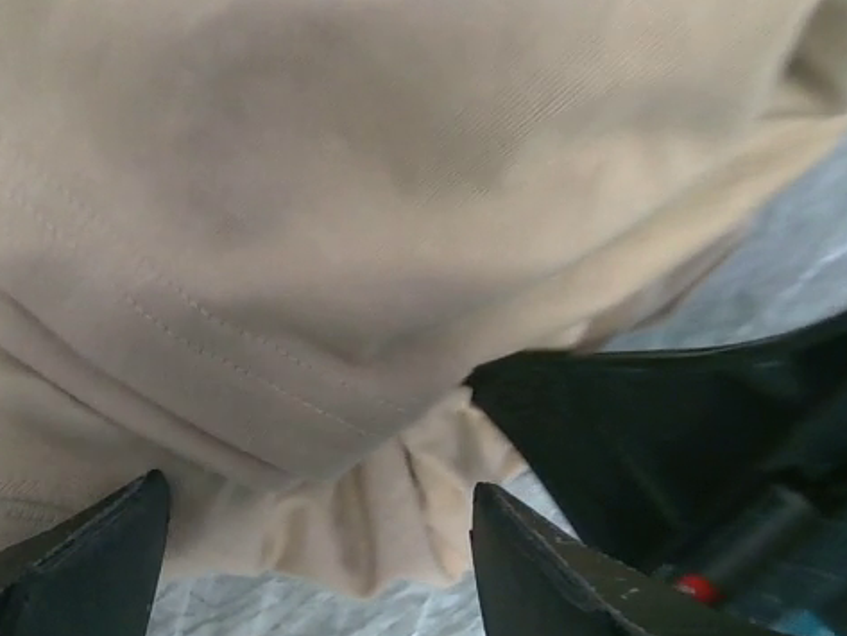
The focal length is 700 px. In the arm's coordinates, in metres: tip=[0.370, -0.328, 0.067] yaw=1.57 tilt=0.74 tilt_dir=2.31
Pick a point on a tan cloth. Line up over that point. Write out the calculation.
Tan cloth: pixel (217, 228)
Where the gripper would land: (216, 413)
Gap right in the picture ≈ -0.017 m
Gap up in the picture ≈ 0.056 m
Picture right, in the arm's axes = (cos(yaw), sin(yaw)) = (cos(1.57), sin(1.57)) = (0.001, 1.000)
Picture up, in the arm's axes = (-sin(yaw), cos(yaw)) = (-1.000, 0.001)
Move = gap right × picture right + gap up × picture up = -0.017 × (0.001, 1.000) + 0.056 × (-1.000, 0.001) = (-0.056, -0.017) m
Target = tip + move = (0.370, -0.328) + (-0.056, -0.017) = (0.314, -0.345) m
Distance to move = √((-0.056)² + (-0.017)²) = 0.059 m
Already lined up (within 0.02 m)? 0.059 ≥ 0.02, so no
